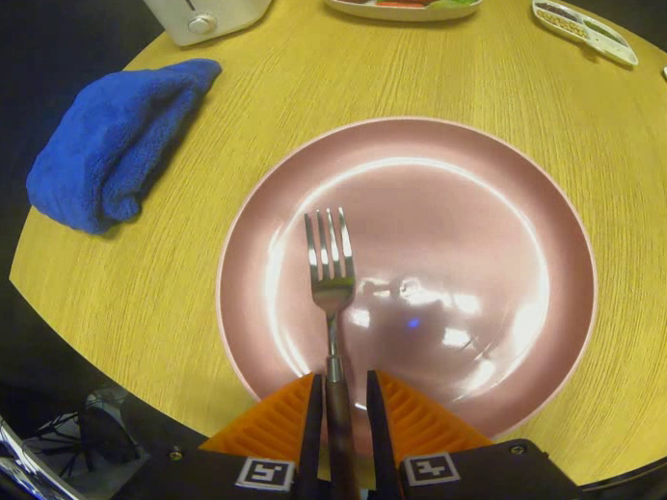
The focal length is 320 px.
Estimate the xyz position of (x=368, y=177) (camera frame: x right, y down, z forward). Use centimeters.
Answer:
(2.0, -4.7, 17.3)

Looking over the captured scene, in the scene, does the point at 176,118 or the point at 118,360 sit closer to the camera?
the point at 118,360

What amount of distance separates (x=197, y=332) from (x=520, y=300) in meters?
0.182

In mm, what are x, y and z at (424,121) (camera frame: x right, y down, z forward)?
(49, -80, 154)

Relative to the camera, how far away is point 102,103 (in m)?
0.168

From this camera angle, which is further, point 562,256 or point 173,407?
point 173,407

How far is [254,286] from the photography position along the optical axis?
165 mm

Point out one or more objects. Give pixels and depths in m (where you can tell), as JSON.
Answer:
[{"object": "yellow wood-grain round desk", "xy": [182, 281], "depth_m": 0.183}, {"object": "small divided tray", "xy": [584, 31]}, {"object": "big glossy pink round plate", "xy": [490, 213], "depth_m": 0.155}, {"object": "silver metal fork", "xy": [330, 281], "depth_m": 0.160}]

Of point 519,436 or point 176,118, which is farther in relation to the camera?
point 176,118

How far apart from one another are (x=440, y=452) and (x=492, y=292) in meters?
0.099

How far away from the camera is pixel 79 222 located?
0.176 m

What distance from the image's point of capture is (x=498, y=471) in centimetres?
5.2

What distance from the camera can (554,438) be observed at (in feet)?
0.373

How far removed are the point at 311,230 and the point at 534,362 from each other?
14.4 centimetres

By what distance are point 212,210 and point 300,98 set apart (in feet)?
0.385

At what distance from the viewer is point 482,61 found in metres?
0.203

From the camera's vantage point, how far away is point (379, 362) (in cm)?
14.5

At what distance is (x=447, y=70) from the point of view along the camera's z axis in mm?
204
